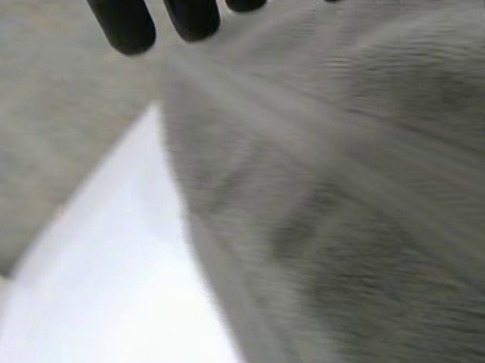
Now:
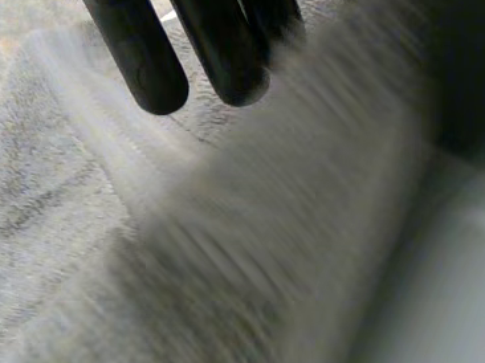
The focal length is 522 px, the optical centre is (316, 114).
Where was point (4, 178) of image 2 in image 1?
[193, 168]
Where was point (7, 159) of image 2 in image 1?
[188, 154]
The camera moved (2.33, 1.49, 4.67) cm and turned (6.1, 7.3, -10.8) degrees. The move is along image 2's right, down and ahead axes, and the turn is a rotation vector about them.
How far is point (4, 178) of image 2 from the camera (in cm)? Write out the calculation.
In image 1: (193, 168)
Lens distortion: small
Corrected for the turn = (193, 168) rotated by (-6.1, -7.3, 10.8) degrees = (104, 196)
Shift in x = 104 - 4 = 100 px
Pixels from centre = 104 - 316 = -212 px
Depth = (focal length * move right - pixels from centre * move ahead) / shift = (522 * 2.33 - (-212) * 4.67) / 100 = (1216.26 - (-990.04)) / 100 = 2206.3 / 100 = 22.1 cm
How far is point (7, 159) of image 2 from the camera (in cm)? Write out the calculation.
In image 1: (188, 154)
Lens distortion: small
Corrected for the turn = (188, 154) rotated by (-6.1, -7.3, 10.8) degrees = (102, 180)
Shift in x = 102 - 7 = 95 px
Pixels from centre = 102 - 316 = -214 px
Depth = (focal length * move right - pixels from centre * move ahead) / shift = (522 * 2.33 - (-214) * 4.67) / 95 = (1216.26 - (-999.38)) / 95 = 2215.64 / 95 = 23.3 cm
